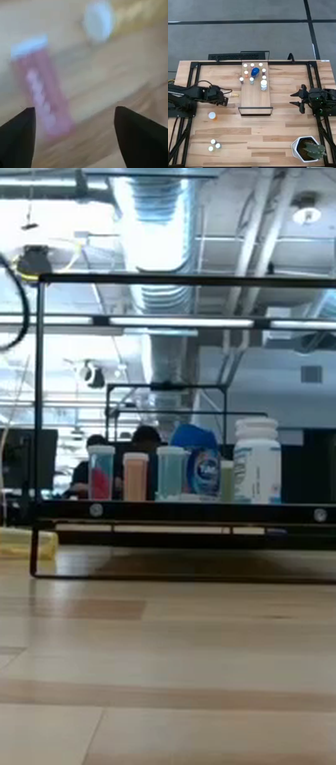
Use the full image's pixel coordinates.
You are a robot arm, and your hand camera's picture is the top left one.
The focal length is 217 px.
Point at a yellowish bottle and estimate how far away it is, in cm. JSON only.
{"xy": [125, 13], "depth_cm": 17.3}
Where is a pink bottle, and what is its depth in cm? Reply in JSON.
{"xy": [40, 84], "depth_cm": 15.4}
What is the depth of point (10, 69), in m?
0.15
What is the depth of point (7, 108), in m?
0.15
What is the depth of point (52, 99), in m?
0.15
